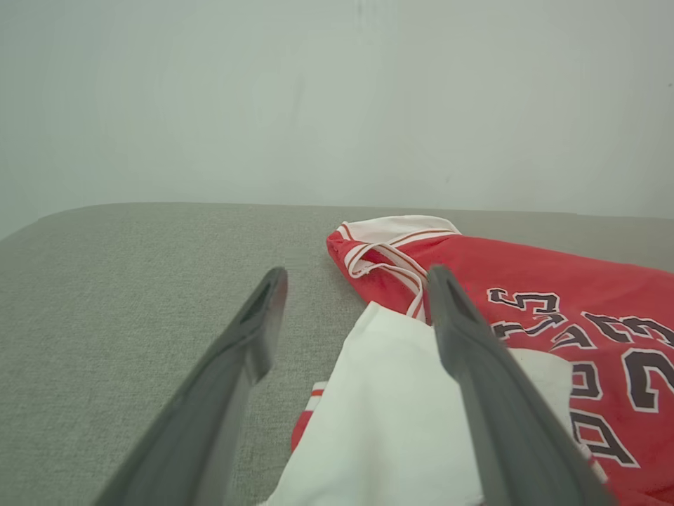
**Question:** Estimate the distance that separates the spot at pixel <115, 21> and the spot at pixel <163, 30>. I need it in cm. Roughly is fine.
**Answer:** The Euclidean distance from the spot at pixel <115, 21> to the spot at pixel <163, 30> measures 7 cm.

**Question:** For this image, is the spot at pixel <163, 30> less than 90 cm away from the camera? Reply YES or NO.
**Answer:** YES

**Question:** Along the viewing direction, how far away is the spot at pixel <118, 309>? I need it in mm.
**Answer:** The spot at pixel <118, 309> lies at roughly 262 mm from the camera.

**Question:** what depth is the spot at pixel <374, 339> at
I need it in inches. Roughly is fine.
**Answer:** The spot at pixel <374, 339> lies at roughly 9 in from the camera.

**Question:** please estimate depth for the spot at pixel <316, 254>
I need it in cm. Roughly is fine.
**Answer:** Seen from the camera, the spot at pixel <316, 254> lies at a depth of 33 cm.

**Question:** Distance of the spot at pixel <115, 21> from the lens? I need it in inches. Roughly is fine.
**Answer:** The distance from the camera to the spot at pixel <115, 21> is 19 in.

